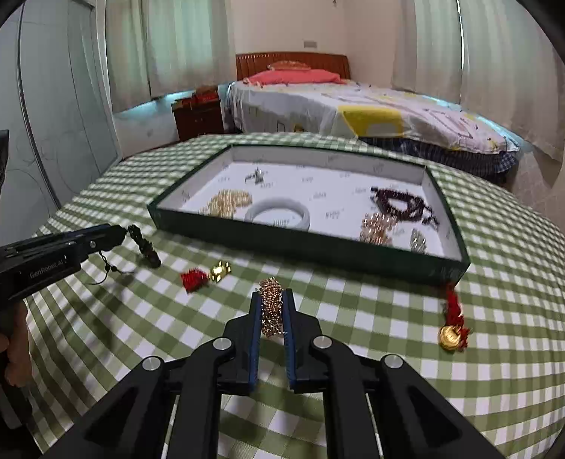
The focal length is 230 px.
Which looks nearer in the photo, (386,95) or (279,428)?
(279,428)

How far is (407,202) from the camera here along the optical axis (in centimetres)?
27.0

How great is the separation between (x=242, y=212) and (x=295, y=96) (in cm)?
64.5

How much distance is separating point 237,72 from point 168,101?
0.789m

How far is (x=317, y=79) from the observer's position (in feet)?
6.020

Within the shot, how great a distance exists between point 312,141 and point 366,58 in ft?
8.140

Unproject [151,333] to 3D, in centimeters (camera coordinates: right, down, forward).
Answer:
(-10.2, 8.1, 14.6)

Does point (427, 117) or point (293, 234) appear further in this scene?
point (427, 117)

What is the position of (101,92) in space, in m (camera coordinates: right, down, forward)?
(-1.842, -1.477, 1.509)

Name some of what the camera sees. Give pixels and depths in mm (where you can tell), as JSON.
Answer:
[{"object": "gold beaded bracelet", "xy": [271, 307]}, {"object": "gold charm", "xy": [220, 271], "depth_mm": 192}, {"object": "gold coin", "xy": [453, 325], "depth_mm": 130}]

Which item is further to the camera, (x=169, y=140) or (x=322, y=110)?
(x=169, y=140)

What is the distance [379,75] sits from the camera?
1.894 m

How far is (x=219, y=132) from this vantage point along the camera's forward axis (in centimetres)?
206.0

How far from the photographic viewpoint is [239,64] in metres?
1.954

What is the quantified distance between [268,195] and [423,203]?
0.198m

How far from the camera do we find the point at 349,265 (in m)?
0.188

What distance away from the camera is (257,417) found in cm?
10.2

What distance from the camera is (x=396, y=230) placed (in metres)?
0.230
